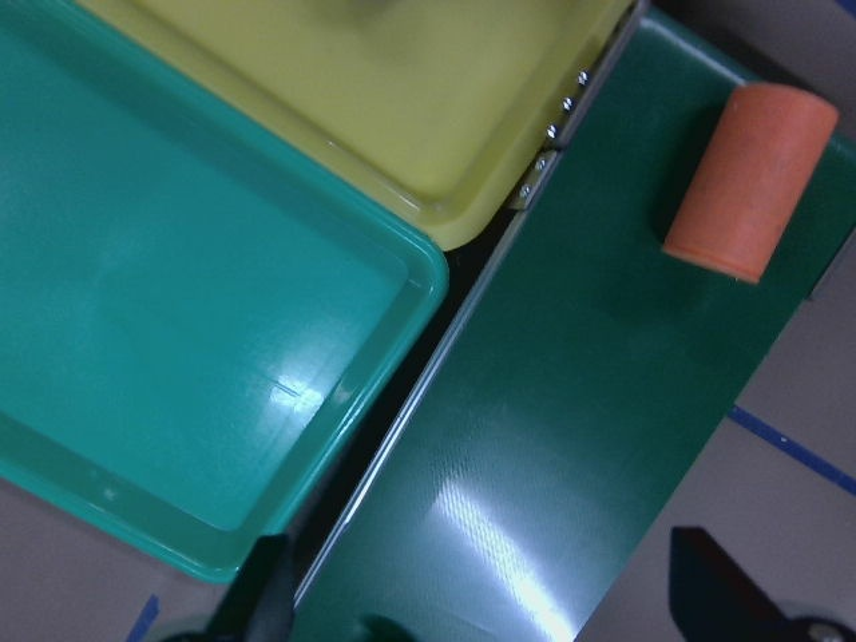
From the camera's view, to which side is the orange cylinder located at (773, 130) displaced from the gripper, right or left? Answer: right
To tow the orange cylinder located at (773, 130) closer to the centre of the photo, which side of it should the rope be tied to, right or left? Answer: left
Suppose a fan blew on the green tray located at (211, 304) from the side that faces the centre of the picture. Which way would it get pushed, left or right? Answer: left
